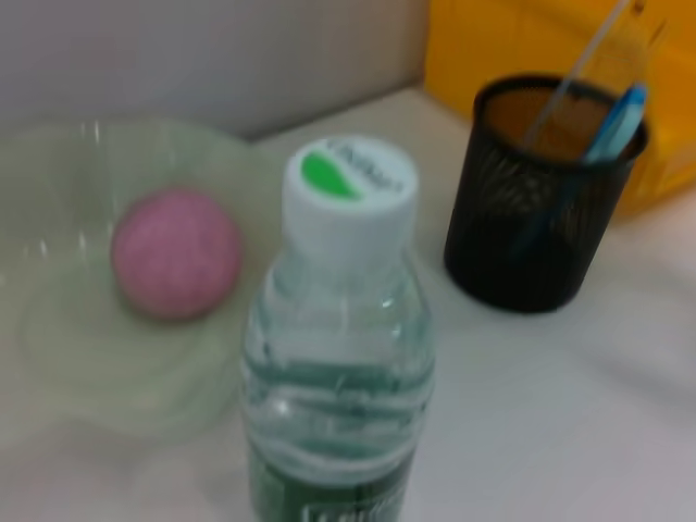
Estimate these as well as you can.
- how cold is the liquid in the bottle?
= i can't tell its temperature from a photo.
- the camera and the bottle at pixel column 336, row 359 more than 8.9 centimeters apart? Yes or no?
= yes
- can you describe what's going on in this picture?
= a clear plastic bottle with a white cap stands on a pale surface, with a see-through bowl holding a round pink object on the left. behind it on the right are a black mesh cup with a few thin items in it and something yellow-orange. the whole shot is a bit blurry.
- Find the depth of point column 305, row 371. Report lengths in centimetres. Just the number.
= 18.0
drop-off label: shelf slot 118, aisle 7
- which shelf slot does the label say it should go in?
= it should go in shelf slot 118.
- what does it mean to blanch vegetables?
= boil them briefly, then chill in ice water
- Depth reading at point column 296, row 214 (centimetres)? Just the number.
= 15.7
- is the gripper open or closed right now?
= i can't tell, since no part of the gripper is visible in the photo.
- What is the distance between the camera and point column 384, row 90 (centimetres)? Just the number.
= 54.5
